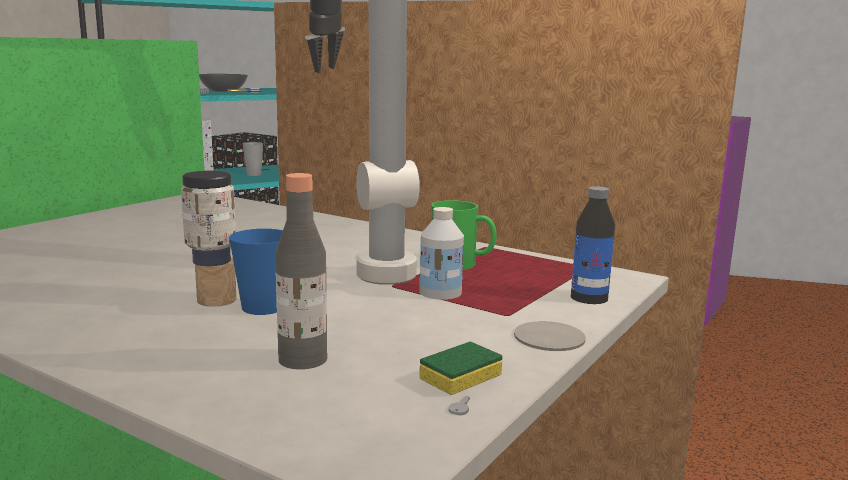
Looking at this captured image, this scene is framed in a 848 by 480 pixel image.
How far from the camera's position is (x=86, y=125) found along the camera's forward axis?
5.206ft

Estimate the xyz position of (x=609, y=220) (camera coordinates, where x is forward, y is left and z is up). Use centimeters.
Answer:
(110.0, -28.0, 2.9)

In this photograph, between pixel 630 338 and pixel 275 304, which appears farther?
pixel 630 338

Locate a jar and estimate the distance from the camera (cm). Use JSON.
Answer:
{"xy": [208, 209], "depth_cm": 102.9}

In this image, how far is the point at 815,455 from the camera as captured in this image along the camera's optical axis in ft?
8.190

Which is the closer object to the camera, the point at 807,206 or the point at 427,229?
the point at 427,229

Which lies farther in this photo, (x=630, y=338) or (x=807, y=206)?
(x=807, y=206)

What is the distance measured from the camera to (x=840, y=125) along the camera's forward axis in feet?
13.559

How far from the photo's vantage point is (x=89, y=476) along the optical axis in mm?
1737

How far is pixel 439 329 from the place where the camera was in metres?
1.012

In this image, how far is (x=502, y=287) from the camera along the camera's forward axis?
1.189m

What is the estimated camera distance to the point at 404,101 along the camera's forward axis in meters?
1.151

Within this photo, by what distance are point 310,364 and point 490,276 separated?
1.475 feet

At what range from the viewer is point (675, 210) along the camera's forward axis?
1.538 m

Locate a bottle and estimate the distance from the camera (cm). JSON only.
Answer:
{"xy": [441, 257], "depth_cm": 110.8}

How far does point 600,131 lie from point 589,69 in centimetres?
13.5

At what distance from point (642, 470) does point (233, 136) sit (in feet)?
10.828

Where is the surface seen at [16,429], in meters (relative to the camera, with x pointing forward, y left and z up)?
(1.564, 0.873, -0.406)

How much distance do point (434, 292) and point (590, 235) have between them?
9.91 inches
